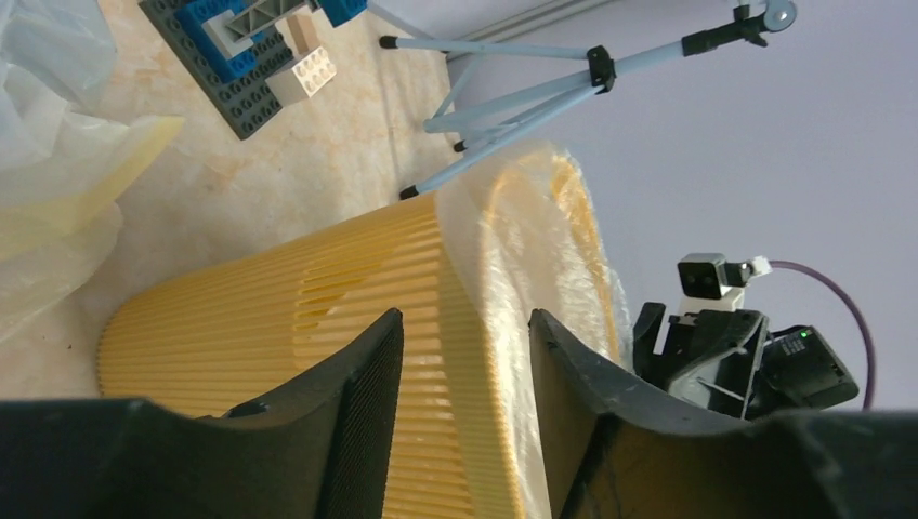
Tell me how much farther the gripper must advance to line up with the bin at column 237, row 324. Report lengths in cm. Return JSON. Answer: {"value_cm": 5.4}
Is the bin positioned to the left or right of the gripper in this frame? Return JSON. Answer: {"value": "left"}
